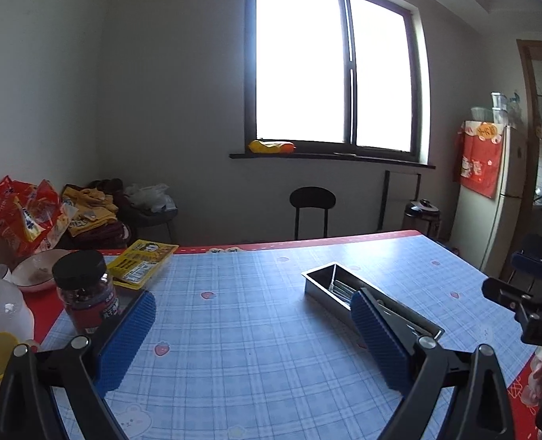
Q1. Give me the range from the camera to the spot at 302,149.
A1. From the look of it, the spot at 302,149 is 1.47m from the camera.

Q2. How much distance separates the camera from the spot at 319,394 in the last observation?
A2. From the lens, the spot at 319,394 in the last observation is about 0.26m away.

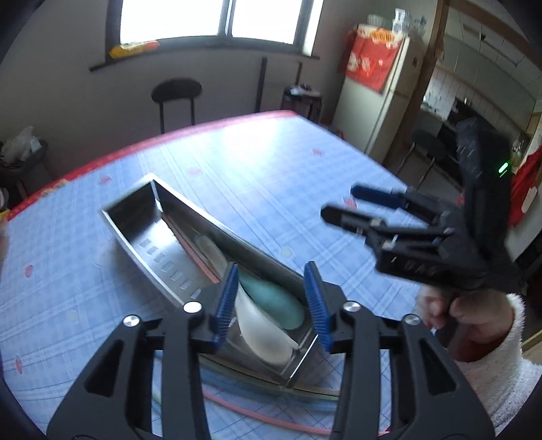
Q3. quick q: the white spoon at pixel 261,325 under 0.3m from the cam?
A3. Yep.

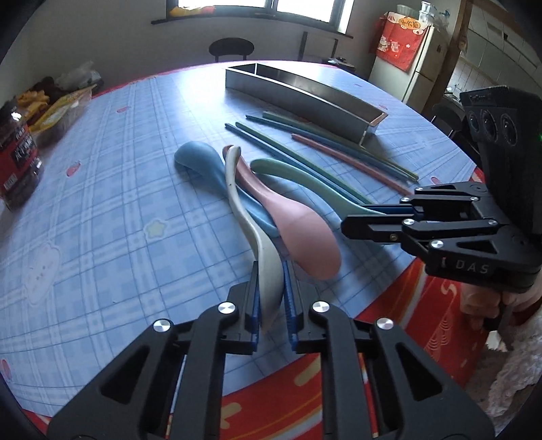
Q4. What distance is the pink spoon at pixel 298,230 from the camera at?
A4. Measured from the camera, the pink spoon at pixel 298,230 is 0.13m away.

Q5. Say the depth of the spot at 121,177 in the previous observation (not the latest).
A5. From the look of it, the spot at 121,177 in the previous observation (not the latest) is 0.30m from the camera.

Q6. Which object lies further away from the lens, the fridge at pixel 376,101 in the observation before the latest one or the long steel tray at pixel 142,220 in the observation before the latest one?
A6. For the fridge at pixel 376,101 in the observation before the latest one versus the long steel tray at pixel 142,220 in the observation before the latest one, the deeper object is the fridge.

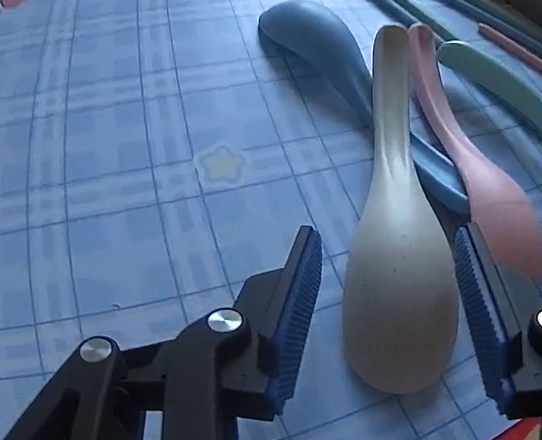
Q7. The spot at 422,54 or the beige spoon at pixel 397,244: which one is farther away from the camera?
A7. Of the spot at 422,54 and the beige spoon at pixel 397,244, the more remote from the camera is the spot at 422,54.

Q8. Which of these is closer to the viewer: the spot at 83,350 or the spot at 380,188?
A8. Comparing the spot at 83,350 with the spot at 380,188, the nearer to the camera is the spot at 83,350.

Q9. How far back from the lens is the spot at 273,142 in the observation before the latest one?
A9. The spot at 273,142 in the observation before the latest one lies at roughly 0.22m from the camera.

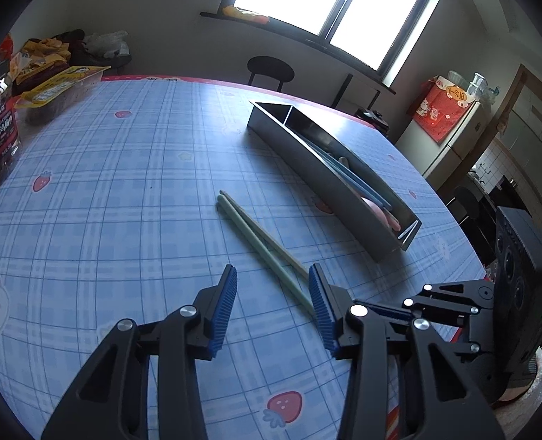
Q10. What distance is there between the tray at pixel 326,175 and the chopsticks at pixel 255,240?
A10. The straight-line distance between the tray at pixel 326,175 and the chopsticks at pixel 255,240 is 0.12m.

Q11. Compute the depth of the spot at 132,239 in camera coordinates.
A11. From the viewpoint of this photo, the spot at 132,239 is 0.14m away.

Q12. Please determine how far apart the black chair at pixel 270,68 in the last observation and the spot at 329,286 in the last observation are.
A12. The distance of the black chair at pixel 270,68 in the last observation from the spot at 329,286 in the last observation is about 1.12m.

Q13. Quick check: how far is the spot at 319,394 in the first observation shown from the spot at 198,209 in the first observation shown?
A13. Measured point to point, the spot at 319,394 in the first observation shown and the spot at 198,209 in the first observation shown are 1.21m apart.

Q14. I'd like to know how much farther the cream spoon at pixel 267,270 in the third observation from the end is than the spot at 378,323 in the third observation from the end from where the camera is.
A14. The distance from the camera to the cream spoon at pixel 267,270 in the third observation from the end exceeds that to the spot at 378,323 in the third observation from the end by 0.04m.

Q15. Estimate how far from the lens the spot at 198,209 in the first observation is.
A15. The camera sees the spot at 198,209 in the first observation at a depth of 1.33m.

